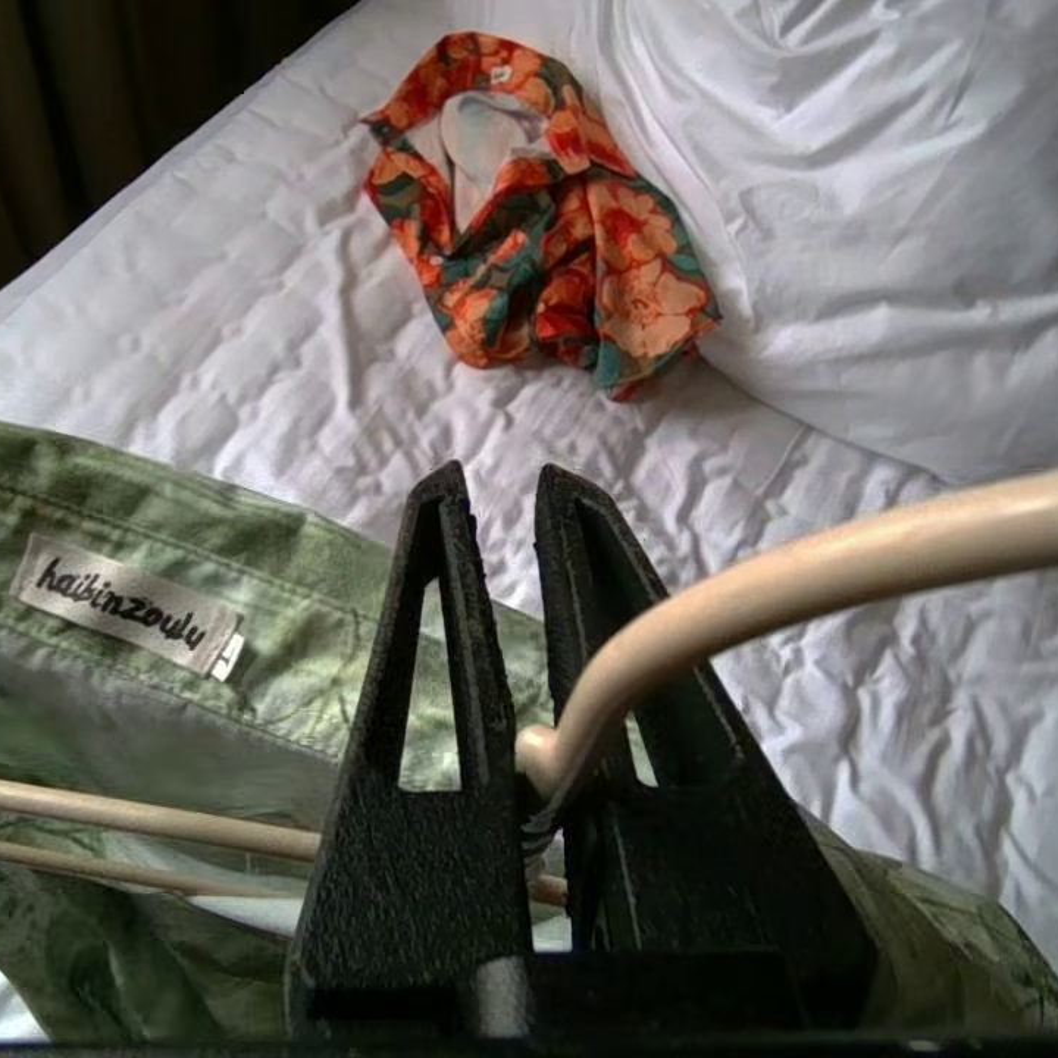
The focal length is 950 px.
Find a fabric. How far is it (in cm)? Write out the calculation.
Location: (540, 232)
Opposite edges: (425, 293), (623, 156)
Apparent span = √((623 − 425)² + (293 − 156)²) = 241 px
Physical span ≈ 22.4 cm
Depth = focal length × physical span ÷ apparent span = 950 × 22.4 ÷ 241 = 88.3 cm
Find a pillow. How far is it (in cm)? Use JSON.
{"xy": [1010, 200], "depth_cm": 71.2}
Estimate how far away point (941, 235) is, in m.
0.737
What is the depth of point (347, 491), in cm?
78.9
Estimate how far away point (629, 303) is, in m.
0.818
